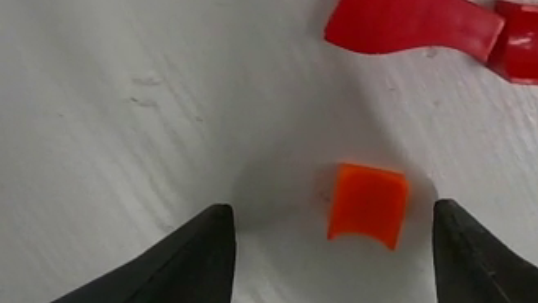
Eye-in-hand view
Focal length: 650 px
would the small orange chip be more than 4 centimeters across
Nope
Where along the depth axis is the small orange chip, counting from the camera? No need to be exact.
15 centimeters
